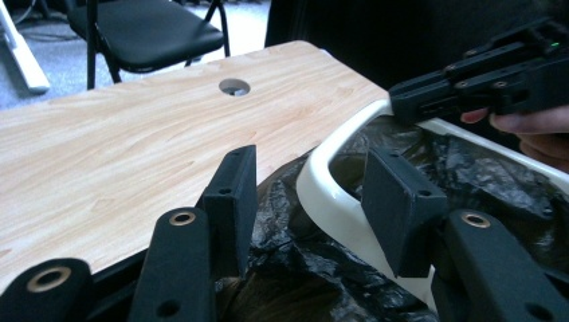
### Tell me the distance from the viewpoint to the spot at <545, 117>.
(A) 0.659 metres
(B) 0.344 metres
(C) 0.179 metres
(C)

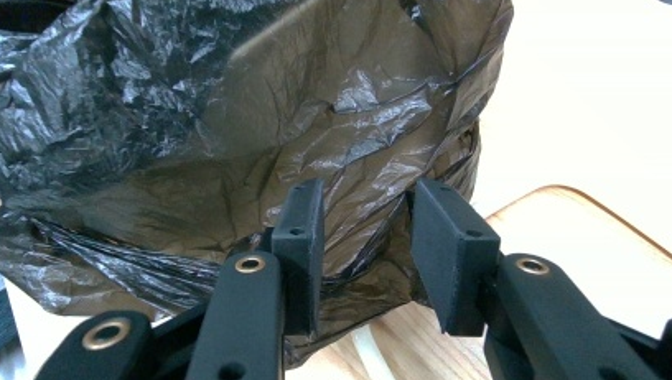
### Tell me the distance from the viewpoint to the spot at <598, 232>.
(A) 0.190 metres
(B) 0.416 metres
(A)

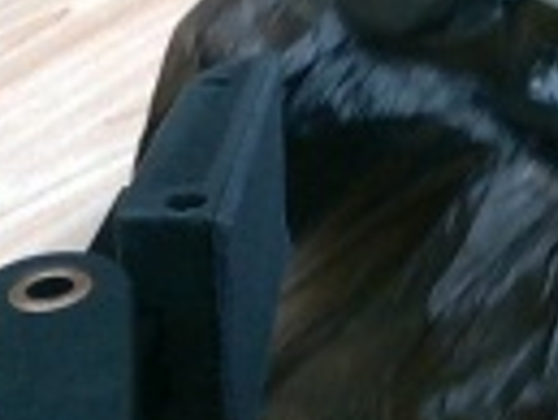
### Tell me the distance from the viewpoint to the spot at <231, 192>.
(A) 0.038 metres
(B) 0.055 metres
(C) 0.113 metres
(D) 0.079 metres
(D)

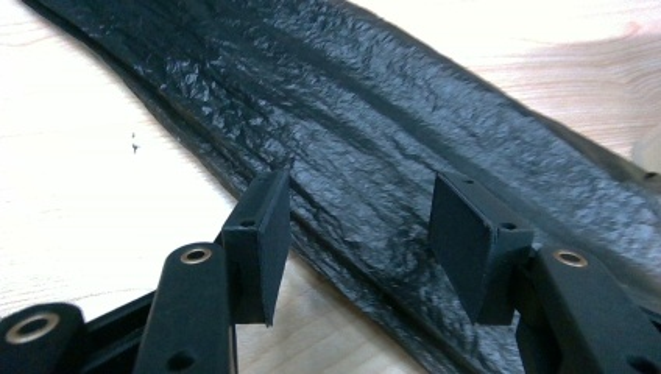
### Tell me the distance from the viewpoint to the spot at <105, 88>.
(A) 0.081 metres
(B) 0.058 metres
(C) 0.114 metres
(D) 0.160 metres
(D)

